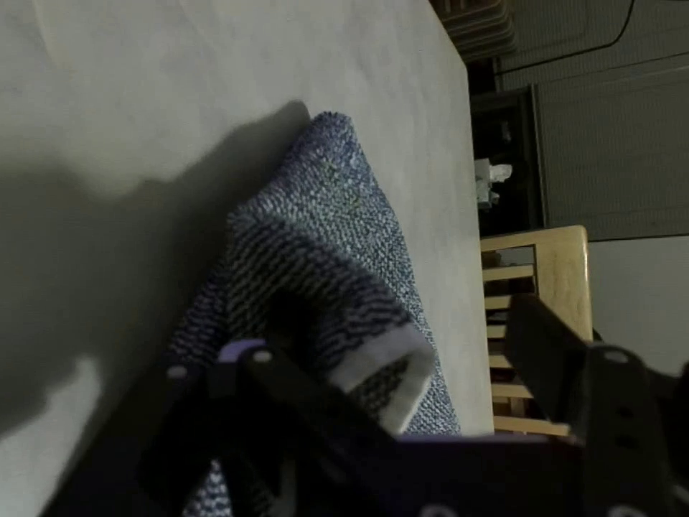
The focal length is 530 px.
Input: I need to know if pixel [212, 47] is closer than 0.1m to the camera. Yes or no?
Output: no
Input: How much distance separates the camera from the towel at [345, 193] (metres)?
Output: approx. 0.23m
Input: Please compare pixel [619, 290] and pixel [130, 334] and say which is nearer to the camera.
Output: pixel [130, 334]
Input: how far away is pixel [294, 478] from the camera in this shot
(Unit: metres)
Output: approx. 0.10m
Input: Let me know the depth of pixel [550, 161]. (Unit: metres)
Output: approx. 3.88m
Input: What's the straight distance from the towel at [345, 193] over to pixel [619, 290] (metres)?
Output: approx. 3.99m
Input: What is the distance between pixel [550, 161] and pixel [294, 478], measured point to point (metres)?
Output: approx. 4.12m
